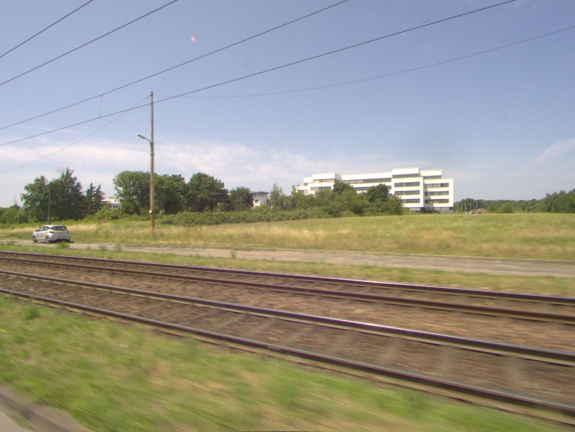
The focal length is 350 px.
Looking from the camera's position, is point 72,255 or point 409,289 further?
point 72,255

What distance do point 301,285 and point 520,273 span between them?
686 centimetres

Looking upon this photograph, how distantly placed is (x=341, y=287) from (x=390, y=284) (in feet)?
3.94

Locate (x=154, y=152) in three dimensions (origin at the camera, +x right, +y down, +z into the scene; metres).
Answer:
(-10.68, -4.87, 28.17)

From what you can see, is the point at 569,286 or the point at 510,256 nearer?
the point at 569,286

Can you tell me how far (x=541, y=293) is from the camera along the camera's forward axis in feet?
26.3

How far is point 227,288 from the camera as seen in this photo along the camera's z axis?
8.97 meters

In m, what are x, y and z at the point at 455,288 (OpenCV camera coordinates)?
(4.12, 1.72, 8.75)

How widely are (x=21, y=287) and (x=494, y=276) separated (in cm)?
1270

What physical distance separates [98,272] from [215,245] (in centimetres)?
1009

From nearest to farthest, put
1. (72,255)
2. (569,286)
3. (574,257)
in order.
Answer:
(569,286)
(574,257)
(72,255)

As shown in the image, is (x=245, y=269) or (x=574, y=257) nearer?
(x=245, y=269)

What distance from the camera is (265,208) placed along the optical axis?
66496mm

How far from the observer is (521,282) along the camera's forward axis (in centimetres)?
863

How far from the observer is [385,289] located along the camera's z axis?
8.87m

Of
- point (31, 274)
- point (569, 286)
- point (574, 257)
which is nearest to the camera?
point (569, 286)

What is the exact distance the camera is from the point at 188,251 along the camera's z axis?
18.5 metres

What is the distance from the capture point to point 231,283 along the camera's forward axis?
951cm

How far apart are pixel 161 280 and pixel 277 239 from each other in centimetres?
1103

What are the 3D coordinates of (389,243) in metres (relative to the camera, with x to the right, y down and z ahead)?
(5.14, 1.34, 17.96)

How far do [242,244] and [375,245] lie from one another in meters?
7.95

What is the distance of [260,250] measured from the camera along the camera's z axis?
1975 cm

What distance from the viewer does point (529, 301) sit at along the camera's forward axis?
743 cm
